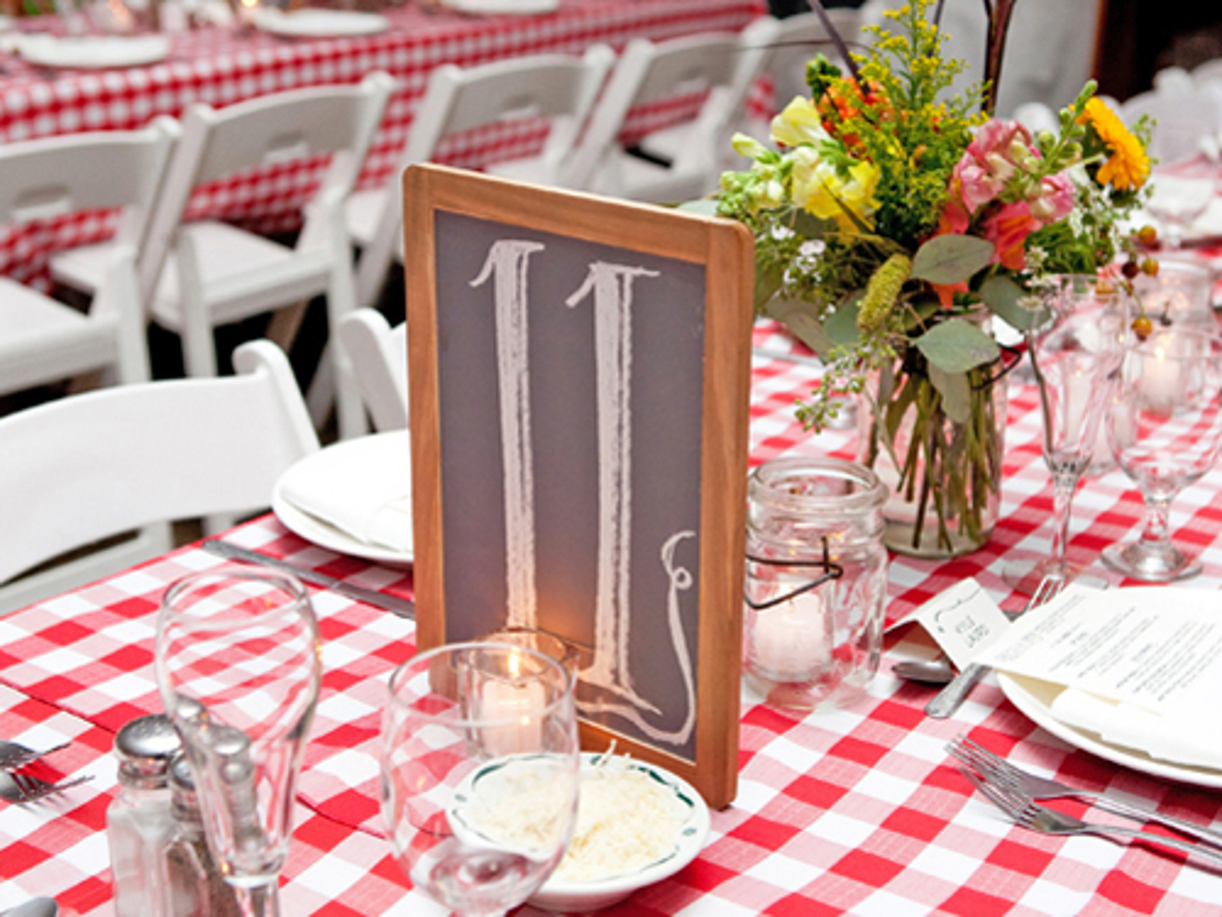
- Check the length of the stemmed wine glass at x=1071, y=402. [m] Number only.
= 0.21
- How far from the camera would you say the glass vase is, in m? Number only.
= 1.47
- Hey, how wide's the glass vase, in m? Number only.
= 0.10
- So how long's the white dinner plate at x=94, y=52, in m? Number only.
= 0.23
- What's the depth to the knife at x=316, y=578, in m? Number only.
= 1.44
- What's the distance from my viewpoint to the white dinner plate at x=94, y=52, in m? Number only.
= 3.17
